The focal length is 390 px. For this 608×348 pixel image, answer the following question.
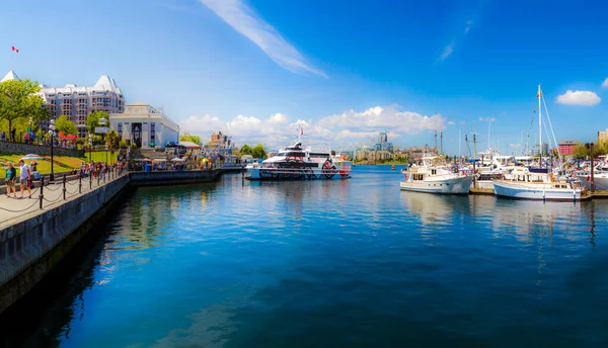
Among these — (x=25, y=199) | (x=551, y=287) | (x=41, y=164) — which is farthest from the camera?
(x=41, y=164)

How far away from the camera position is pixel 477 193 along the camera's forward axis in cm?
5681

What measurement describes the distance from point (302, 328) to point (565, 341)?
7.04m

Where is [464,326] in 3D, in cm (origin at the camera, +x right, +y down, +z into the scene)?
(463, 439, 1116)

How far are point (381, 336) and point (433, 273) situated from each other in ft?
22.3

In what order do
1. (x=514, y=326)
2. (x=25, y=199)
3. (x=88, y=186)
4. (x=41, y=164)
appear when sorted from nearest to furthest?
1. (x=514, y=326)
2. (x=25, y=199)
3. (x=88, y=186)
4. (x=41, y=164)

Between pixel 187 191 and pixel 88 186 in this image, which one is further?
pixel 187 191

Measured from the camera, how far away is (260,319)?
1166cm

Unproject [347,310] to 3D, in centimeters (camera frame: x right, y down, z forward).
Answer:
(137, 435, 1234)

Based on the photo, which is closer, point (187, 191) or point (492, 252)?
point (492, 252)

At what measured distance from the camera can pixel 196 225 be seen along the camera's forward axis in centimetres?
2886

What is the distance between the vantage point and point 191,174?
7769 centimetres

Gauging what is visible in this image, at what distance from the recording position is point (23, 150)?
59375 mm

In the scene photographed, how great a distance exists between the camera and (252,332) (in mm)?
10766

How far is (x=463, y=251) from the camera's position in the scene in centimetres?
2084

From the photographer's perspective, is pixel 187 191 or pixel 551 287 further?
pixel 187 191

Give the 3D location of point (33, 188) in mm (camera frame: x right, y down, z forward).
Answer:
(-18497, 1006, 26516)

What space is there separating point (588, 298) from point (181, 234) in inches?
842

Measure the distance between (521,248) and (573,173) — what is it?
177 feet

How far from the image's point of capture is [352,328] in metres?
11.0

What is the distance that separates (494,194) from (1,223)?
184 feet

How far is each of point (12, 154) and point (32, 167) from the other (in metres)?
29.6

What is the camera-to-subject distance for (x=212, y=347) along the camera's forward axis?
9906 mm
